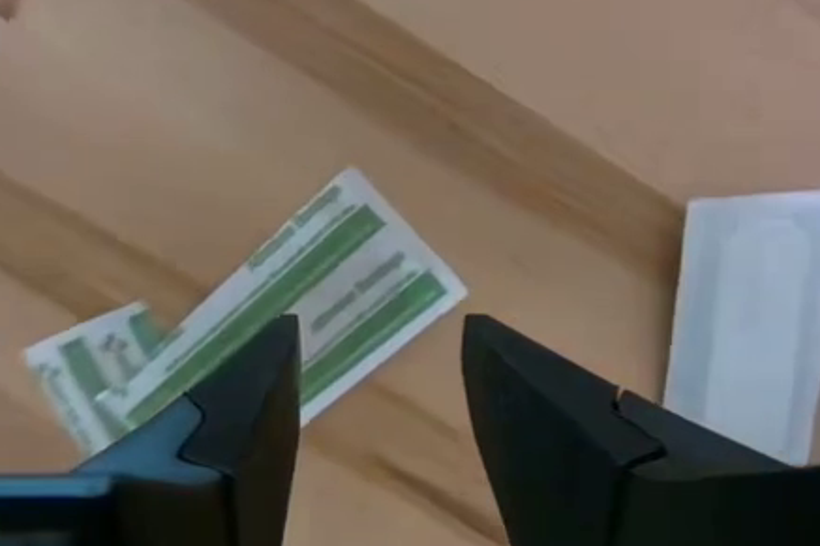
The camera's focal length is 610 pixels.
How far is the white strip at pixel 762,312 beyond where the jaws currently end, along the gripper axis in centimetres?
2.4 cm
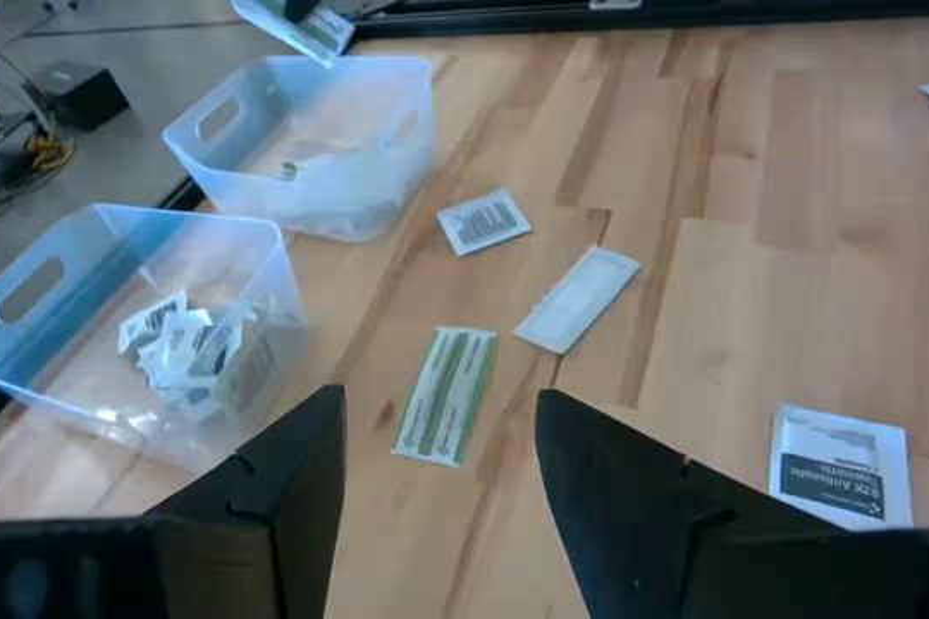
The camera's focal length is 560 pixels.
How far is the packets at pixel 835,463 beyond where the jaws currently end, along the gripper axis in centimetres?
11.2 cm
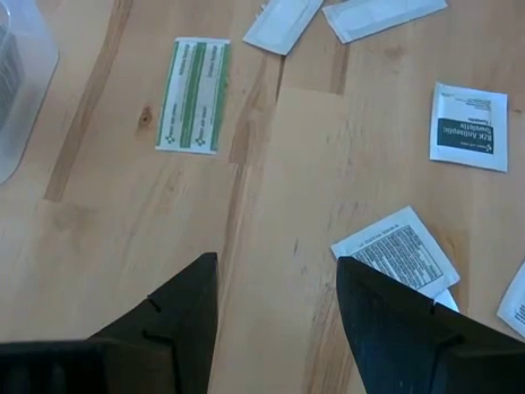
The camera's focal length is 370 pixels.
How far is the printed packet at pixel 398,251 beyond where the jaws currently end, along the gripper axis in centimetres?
9.5 cm
